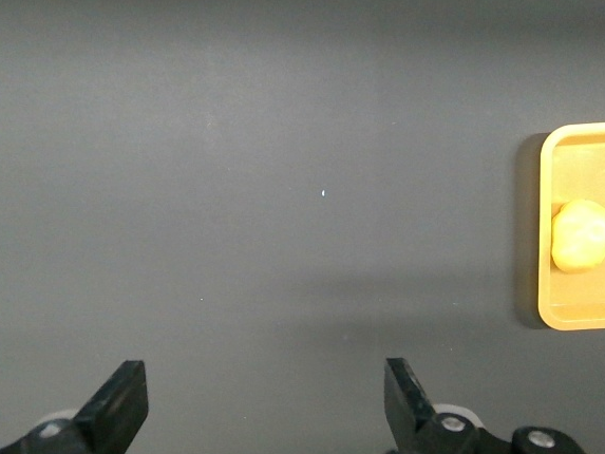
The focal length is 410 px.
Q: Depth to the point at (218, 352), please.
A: Approx. 0.565 m
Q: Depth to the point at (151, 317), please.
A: Approx. 0.558 m
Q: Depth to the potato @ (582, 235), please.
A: Approx. 0.504 m
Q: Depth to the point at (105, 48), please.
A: Approx. 0.514 m
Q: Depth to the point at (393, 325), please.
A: Approx. 0.564 m
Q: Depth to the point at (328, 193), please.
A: Approx. 0.541 m
